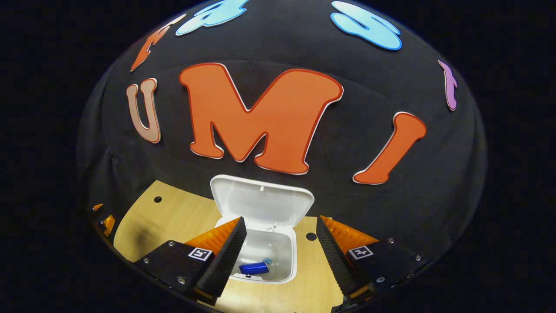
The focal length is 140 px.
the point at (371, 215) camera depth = 54 centimeters
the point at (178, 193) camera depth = 56 centimeters
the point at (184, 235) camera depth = 40 centimeters
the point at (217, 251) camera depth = 7 centimeters
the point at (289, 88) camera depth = 22 centimeters
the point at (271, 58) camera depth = 18 centimeters
